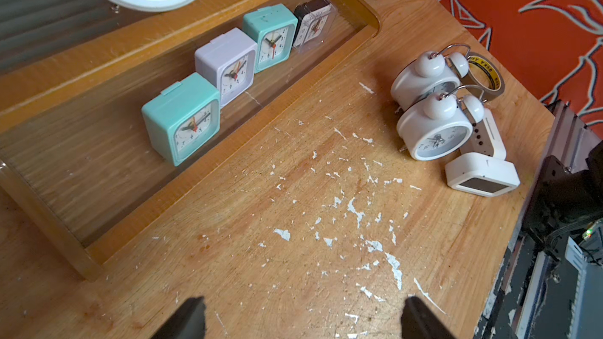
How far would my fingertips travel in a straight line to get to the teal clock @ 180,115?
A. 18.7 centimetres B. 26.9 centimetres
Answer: A
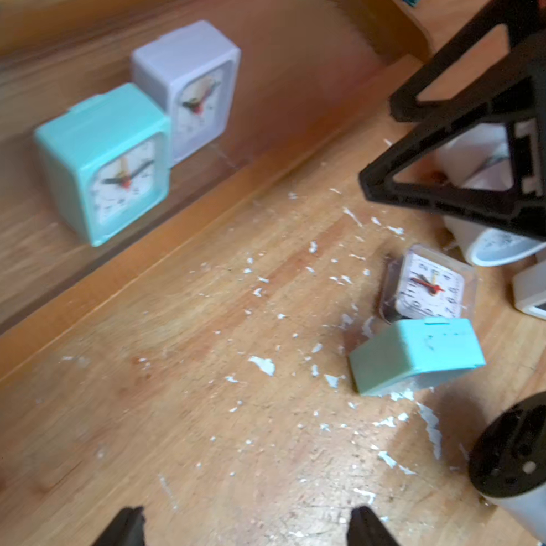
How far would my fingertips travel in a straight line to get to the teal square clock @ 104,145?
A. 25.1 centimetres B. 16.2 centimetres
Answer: B
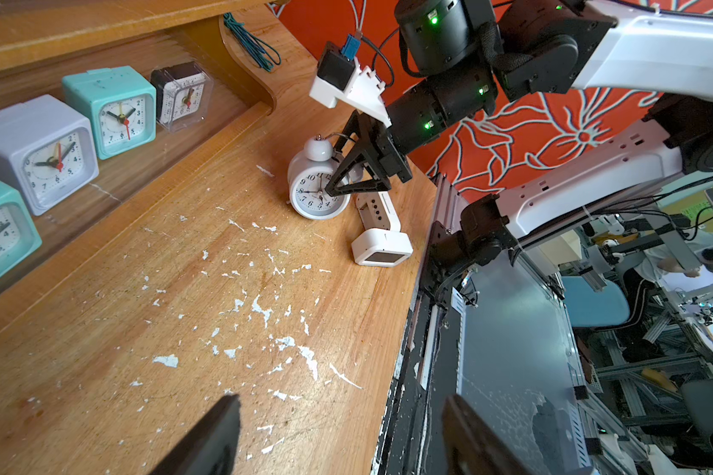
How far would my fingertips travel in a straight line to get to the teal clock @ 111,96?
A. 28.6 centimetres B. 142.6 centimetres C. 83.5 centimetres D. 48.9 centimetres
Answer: A
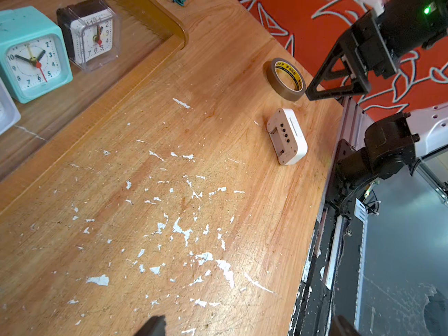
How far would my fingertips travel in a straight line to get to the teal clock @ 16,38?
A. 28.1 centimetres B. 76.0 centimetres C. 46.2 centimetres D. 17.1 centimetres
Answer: A
